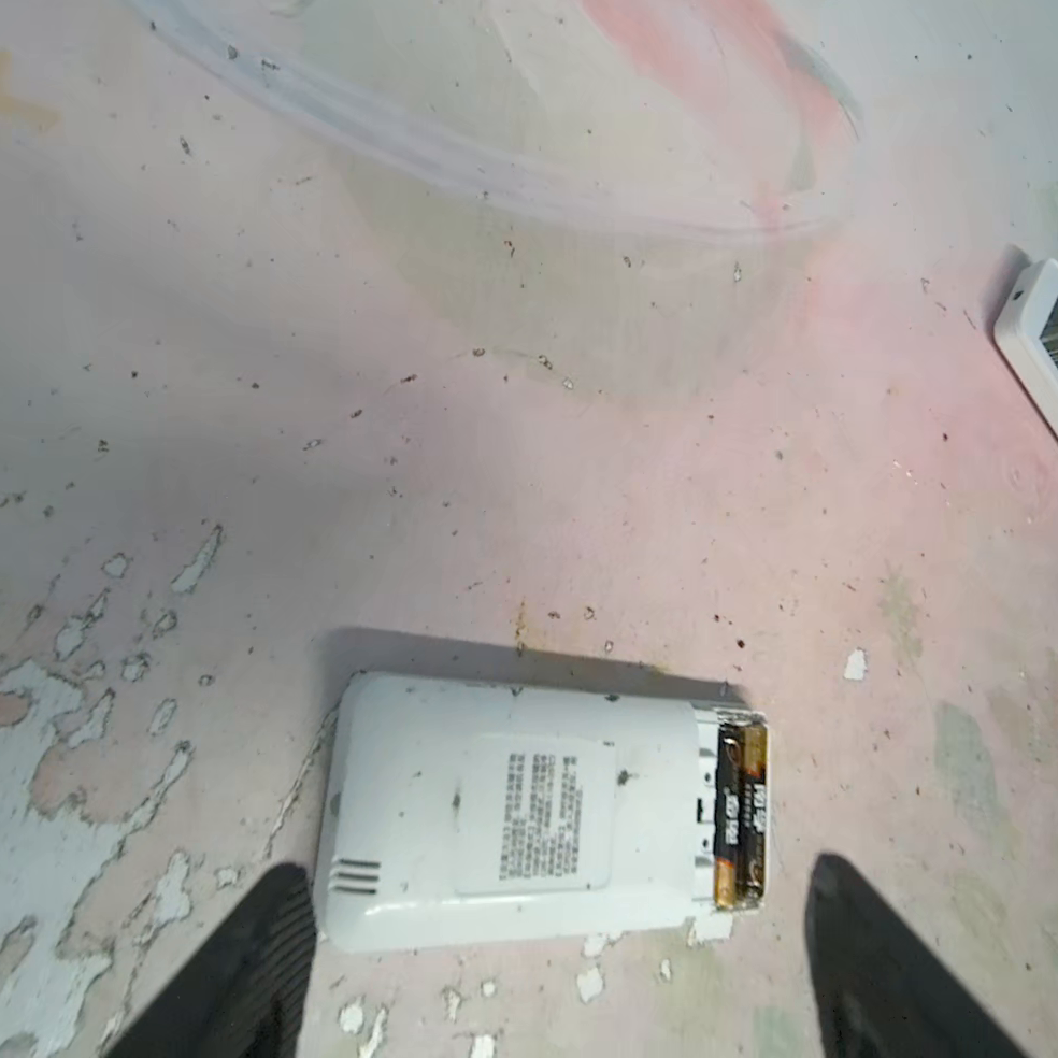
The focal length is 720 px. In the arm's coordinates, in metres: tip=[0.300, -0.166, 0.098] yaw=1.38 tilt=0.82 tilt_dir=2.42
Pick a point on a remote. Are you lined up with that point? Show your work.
Remote: at (520, 805)
Spot straight below the gripper: (375, 793)
Offset right in the picture ≈ 0.035 m
Offset up in the picture ≈ -0.007 m
Picture right, in the arm's axes = (cos(yaw), sin(yaw)) = (cos(1.38), sin(1.38)) = (0.190, 0.982)
Picture up, in the arm's axes = (-sin(yaw), cos(yaw)) = (-0.982, 0.190)
Move = offset right × picture right + offset up × picture up = 0.035 × (0.190, 0.982) + (-0.007) × (-0.982, 0.190) = (0.014, 0.033) m
New position = tip + move = (0.300, -0.166) + (0.014, 0.033) = (0.314, -0.133) m
Length of the move = √(0.014² + 0.033²) = 0.036 m
Lined up (within 0.02 m)? 0.036 ≥ 0.02, so no
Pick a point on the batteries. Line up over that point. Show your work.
Batteries: at (742, 805)
Spot straight below the gripper: (375, 793)
Offset right in the picture ≈ 0.108 m
Offset up in the picture ≈ -0.014 m
Picture right, in the arm's axes = (cos(yaw), sin(yaw)) = (cos(1.38), sin(1.38)) = (0.190, 0.982)
Picture up, in the arm's axes = (-sin(yaw), cos(yaw)) = (-0.982, 0.190)
Move = offset right × picture right + offset up × picture up = 0.108 × (0.190, 0.982) + (-0.014) × (-0.982, 0.190) = (0.034, 0.103) m
New position = tip + move = (0.300, -0.166) + (0.034, 0.103) = (0.334, -0.063) m
Length of the move = √(0.034² + 0.103²) = 0.108 m
Lined up to begin with (within 0.02 m)? 0.108 ≥ 0.02, so no
